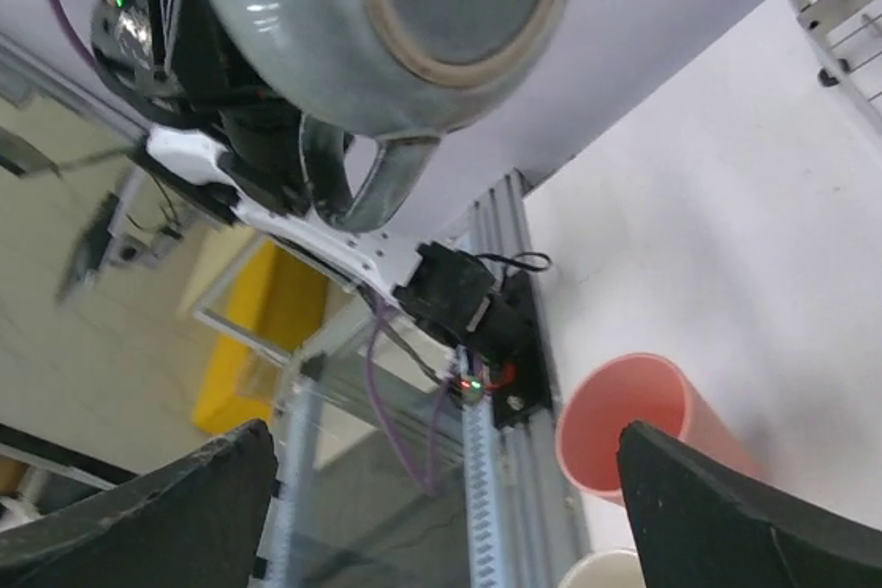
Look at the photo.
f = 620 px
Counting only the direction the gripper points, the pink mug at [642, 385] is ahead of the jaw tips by 144 mm.
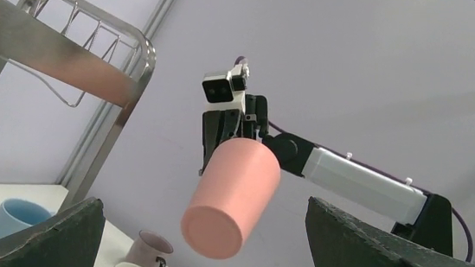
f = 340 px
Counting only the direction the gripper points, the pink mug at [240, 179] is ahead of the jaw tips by 119 mm.
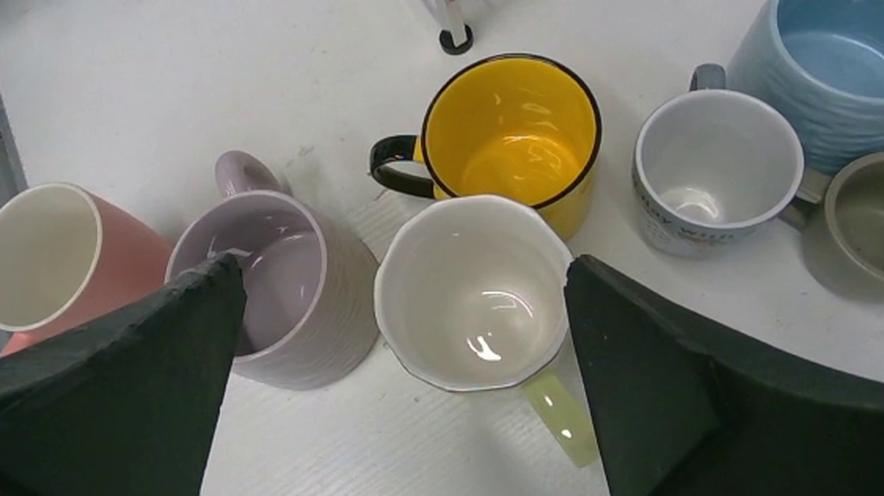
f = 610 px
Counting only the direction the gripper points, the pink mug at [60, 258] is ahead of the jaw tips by 124 mm.
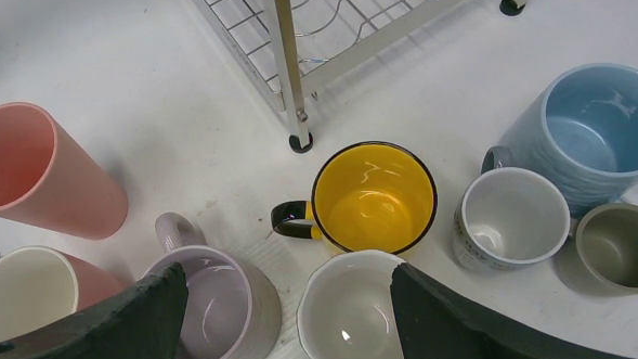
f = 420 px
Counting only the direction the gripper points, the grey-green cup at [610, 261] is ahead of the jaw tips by 109 mm.
